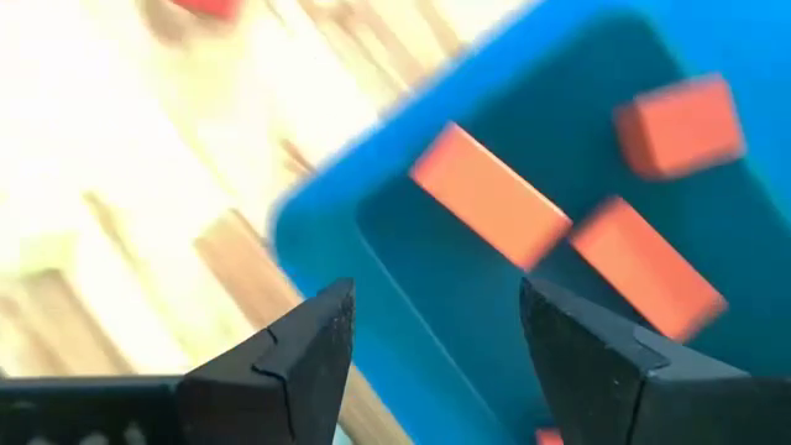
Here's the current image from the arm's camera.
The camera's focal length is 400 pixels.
How far must the arm move sideways so the gripper is aligned with the cube at (680, 130)? Reply in plain English. The lateral move that lines the hand up with the cube at (680, 130) is 97mm right.
How far must the arm move sideways so the gripper is aligned with the teal bin at (583, 53)? Reply in plain English. The lateral move that lines the hand up with the teal bin at (583, 53) is 70mm right.
How far up or down in the gripper frame must the TCP shift to be aligned with the teal bin at (583, 53)? Reply in plain English. The TCP, moving up or down in the tool frame to center on the teal bin at (583, 53), needs to go 64mm up.
Should the arm shift up or down, in the image from its camera, to be aimed at the cube at (680, 130)? Reply in plain English. For pointing at the cube at (680, 130), the required shift in the wrist image is up.
How far is it, along the gripper's heading, from the fingertips to the cube at (680, 130)? Reply in plain English. The gripper's remaining advance to be level with the cube at (680, 130) is 64mm.
